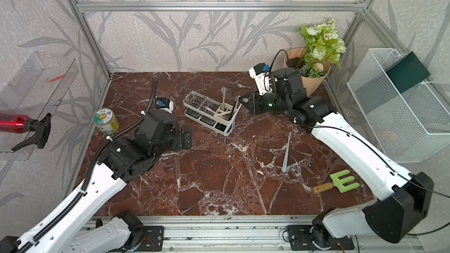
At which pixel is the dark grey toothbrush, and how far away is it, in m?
(223, 89), 0.918 m
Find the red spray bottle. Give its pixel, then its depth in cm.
(4, 122), 55.5 cm
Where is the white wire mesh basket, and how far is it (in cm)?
(416, 126), 61.0 cm
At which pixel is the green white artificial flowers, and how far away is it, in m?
(324, 49), 0.935 m
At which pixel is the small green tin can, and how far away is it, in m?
(105, 120), 0.950 m
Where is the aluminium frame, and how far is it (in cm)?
(370, 21), 94.9 cm
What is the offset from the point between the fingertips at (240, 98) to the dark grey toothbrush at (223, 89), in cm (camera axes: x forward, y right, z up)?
15.2, -4.4, 3.5
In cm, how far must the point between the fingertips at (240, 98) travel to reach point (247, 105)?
4.7
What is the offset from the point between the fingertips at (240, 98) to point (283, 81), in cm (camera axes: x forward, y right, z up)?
-18.8, 8.1, 4.8
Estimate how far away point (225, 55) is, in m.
1.194
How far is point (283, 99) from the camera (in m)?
0.619
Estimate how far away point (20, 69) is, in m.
0.696
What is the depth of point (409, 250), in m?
0.731
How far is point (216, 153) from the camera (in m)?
0.949
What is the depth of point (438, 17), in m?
0.686
